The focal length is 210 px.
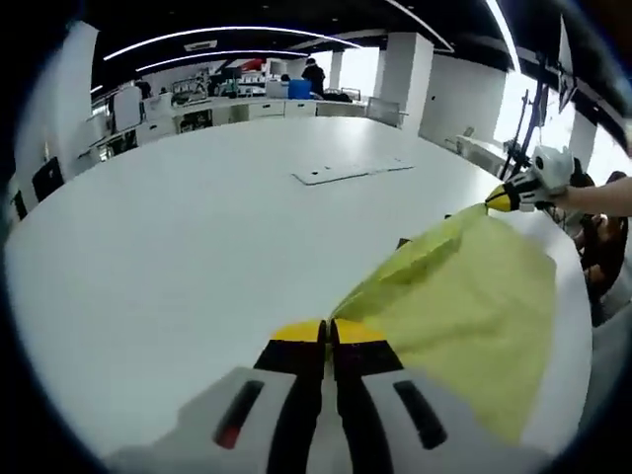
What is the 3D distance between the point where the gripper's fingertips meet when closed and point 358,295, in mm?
30

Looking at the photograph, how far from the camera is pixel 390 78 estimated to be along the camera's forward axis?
318.0cm

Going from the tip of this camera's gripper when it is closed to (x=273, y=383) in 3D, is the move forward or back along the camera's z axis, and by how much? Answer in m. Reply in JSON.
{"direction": "back", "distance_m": 0.068}

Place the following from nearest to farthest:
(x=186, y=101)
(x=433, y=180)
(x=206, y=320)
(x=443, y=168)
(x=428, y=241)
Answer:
(x=206, y=320)
(x=428, y=241)
(x=433, y=180)
(x=443, y=168)
(x=186, y=101)

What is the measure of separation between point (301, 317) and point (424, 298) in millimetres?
100

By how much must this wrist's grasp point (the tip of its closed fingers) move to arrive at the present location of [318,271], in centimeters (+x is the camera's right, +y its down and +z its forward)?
(-0.4, -1.6, 5.4)

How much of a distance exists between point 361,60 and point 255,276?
6.222 meters

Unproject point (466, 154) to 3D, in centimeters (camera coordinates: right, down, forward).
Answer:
(164.4, -90.3, 190.0)

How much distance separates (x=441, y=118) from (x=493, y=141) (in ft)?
4.312

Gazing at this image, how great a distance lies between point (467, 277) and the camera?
0.173 m

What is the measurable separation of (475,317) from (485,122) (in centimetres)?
490.7

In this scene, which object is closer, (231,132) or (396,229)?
(396,229)

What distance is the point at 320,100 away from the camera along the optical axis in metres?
2.118

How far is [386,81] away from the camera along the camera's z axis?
129.02 inches

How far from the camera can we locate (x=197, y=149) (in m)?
0.415

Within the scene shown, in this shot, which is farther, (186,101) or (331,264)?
(186,101)

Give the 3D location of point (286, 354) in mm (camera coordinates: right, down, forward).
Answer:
(-16, 51, 75)

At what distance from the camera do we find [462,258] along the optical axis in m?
0.195

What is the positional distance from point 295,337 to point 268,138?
20.35 inches

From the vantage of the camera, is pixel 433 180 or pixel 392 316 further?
pixel 433 180

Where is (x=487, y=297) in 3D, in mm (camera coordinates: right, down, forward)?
(161, 66, 153)

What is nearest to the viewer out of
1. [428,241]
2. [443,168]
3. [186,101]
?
[428,241]

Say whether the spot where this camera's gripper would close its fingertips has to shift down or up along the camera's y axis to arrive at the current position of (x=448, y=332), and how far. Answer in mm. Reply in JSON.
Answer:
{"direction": "down", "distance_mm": 26}

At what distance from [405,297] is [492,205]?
0.279 meters

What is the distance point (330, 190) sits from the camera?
29.5 centimetres

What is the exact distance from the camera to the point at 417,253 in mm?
184

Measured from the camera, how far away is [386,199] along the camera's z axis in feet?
0.960
